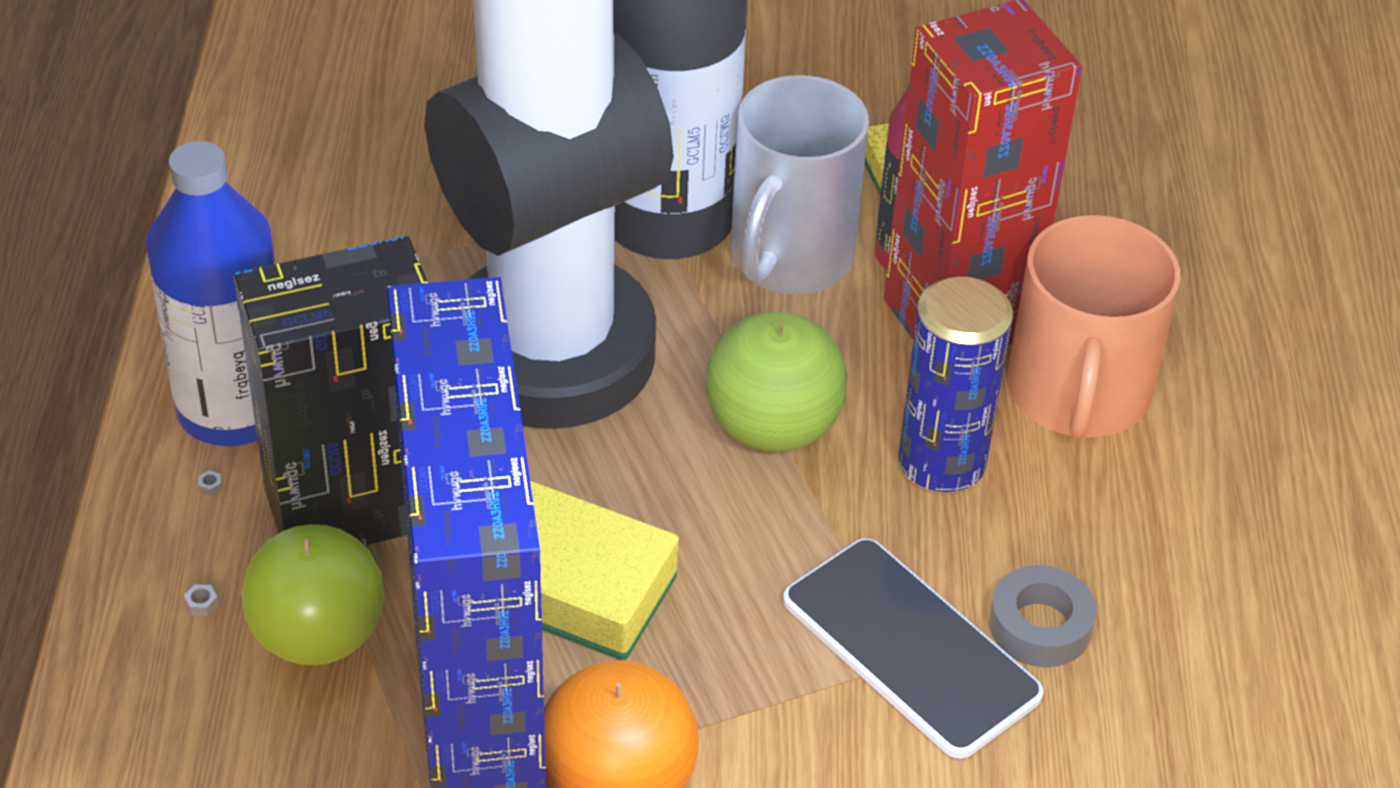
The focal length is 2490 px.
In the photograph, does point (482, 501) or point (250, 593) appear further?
point (250, 593)

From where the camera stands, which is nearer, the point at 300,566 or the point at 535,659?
the point at 535,659

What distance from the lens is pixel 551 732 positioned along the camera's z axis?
127.1 centimetres

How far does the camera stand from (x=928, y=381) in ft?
4.625

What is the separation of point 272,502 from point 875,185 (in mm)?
475

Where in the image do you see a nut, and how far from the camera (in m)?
[198,594], 1.399 m

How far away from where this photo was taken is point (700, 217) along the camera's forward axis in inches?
62.33

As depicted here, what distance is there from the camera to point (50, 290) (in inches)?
100.53

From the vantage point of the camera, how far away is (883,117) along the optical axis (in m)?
1.709

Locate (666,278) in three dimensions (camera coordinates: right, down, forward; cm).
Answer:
(-2.1, -7.4, 159.1)

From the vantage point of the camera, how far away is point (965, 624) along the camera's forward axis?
1395 mm

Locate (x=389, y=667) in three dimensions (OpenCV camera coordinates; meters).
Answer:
(-0.171, 0.151, 1.372)

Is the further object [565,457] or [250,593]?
[565,457]

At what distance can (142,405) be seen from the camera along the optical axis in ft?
4.927

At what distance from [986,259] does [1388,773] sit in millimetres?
378

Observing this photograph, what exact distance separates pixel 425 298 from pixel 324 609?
8.92 inches

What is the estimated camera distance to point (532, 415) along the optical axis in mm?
1485

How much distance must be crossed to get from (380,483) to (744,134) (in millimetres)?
318
